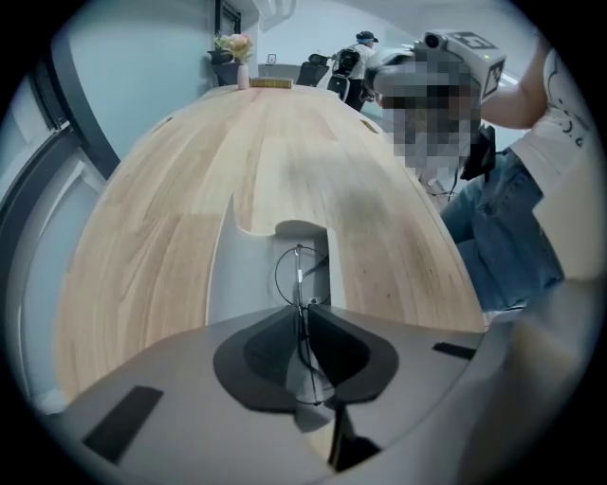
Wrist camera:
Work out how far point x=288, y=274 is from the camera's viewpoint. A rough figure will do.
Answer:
approximately 13 centimetres
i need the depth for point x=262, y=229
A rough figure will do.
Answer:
approximately 15 centimetres
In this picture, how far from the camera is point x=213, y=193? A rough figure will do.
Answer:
approximately 16 centimetres
